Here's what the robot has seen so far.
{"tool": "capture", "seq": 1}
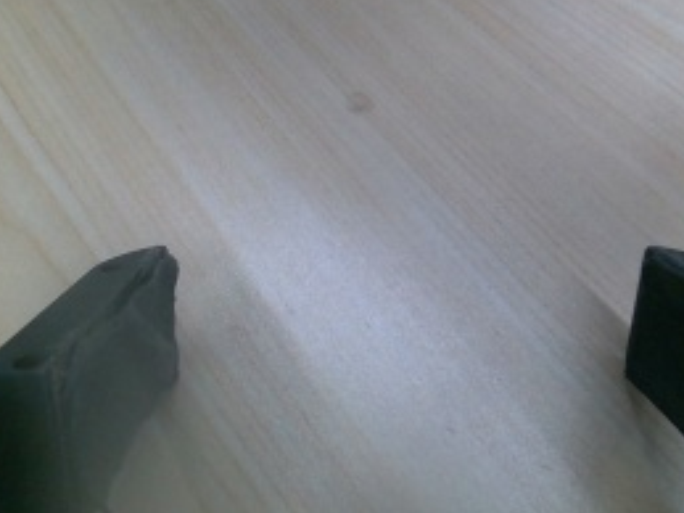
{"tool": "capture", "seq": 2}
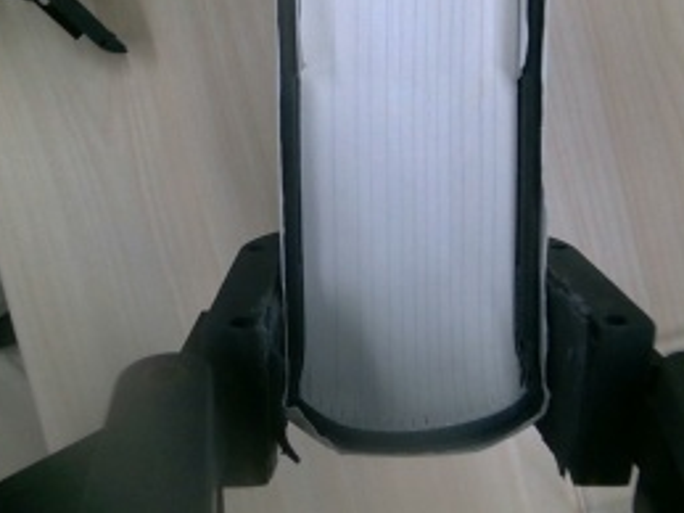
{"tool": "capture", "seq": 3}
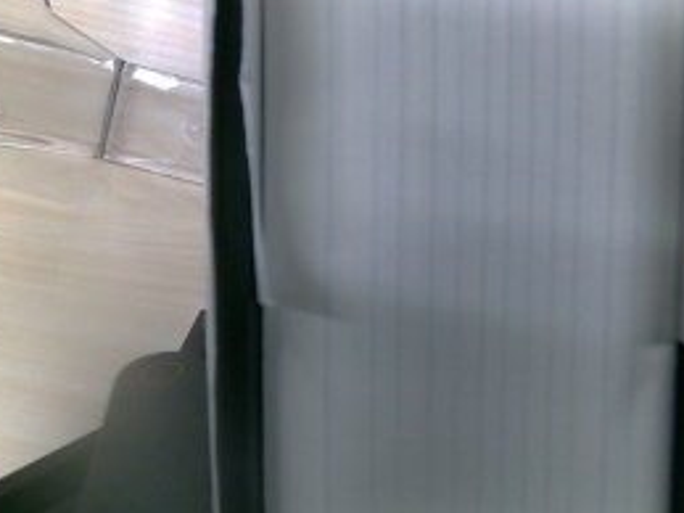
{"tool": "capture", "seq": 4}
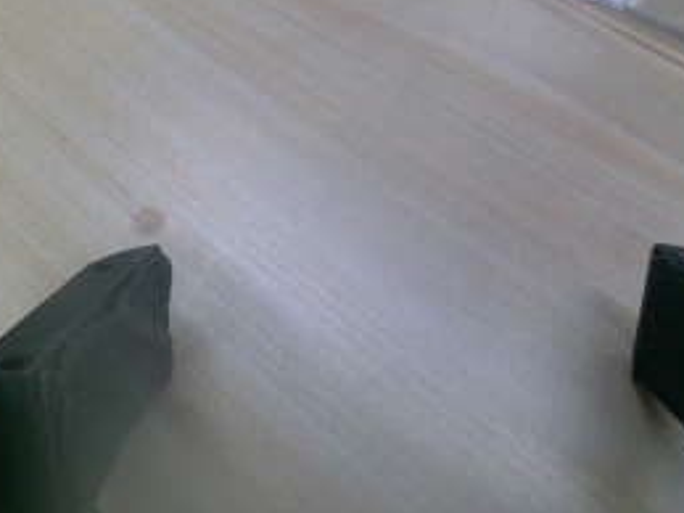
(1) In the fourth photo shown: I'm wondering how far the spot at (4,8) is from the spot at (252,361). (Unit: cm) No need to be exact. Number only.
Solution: 11
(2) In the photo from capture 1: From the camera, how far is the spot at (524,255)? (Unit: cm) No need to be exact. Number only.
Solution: 11
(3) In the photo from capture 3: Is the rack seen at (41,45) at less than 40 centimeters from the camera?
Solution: yep
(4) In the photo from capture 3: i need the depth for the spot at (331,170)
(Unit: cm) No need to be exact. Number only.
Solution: 6
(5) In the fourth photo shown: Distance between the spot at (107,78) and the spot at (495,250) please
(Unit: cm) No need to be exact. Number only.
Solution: 9
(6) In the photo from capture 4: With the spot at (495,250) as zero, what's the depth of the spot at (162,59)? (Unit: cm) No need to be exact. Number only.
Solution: 2
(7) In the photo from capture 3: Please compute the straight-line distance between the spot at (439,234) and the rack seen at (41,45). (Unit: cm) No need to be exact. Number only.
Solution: 27
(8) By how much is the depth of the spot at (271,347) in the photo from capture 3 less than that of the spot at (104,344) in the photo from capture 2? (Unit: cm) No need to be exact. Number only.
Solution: 23
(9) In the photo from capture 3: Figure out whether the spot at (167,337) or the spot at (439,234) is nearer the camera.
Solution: spot at (439,234)
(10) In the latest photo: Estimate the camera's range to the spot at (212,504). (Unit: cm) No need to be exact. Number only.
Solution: 9
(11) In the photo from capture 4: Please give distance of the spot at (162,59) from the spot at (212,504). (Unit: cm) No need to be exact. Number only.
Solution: 10
